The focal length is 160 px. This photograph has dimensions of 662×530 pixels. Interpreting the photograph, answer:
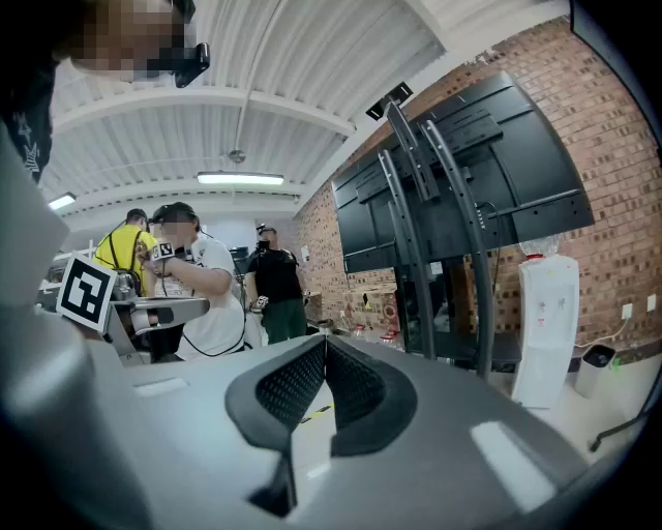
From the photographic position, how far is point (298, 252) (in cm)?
312.8

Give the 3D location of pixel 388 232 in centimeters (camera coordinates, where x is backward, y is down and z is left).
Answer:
(-71.6, -14.6, -28.3)

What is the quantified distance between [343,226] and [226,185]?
8.883 feet

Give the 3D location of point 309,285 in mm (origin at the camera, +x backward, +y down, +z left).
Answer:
(-2869, 415, 365)

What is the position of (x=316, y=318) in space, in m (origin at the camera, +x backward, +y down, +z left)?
(-2.814, 1.034, 0.251)

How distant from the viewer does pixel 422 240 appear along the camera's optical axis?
590mm

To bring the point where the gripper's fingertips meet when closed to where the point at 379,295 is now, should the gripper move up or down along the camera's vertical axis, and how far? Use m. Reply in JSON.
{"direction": "down", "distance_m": 0.193}

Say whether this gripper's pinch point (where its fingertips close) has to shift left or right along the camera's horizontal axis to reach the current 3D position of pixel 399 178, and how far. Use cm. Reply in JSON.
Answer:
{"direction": "right", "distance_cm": 31.4}

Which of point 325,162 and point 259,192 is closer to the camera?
point 325,162

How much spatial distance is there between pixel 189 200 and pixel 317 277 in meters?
2.753

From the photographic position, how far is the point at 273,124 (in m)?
1.491

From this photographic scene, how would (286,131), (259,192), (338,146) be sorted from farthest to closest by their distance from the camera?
1. (259,192)
2. (338,146)
3. (286,131)

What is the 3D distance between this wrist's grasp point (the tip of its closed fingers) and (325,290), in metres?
2.407

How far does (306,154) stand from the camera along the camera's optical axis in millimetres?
2198

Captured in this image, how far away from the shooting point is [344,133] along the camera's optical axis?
5.442 feet

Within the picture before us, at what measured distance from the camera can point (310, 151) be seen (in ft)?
7.013

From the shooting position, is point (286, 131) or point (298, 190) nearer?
point (286, 131)

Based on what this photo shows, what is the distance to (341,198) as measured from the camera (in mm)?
967

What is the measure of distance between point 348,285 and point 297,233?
1647 mm

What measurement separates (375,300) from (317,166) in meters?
2.397

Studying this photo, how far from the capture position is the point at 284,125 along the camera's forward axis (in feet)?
5.089

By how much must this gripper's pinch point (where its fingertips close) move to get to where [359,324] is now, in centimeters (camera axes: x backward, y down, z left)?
(-121.2, 49.4, -27.2)

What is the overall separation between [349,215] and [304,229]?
80.11 inches

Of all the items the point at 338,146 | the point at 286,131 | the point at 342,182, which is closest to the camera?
the point at 342,182

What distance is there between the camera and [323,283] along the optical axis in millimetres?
2506

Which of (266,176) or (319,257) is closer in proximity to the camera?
(266,176)

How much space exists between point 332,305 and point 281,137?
2.540 m
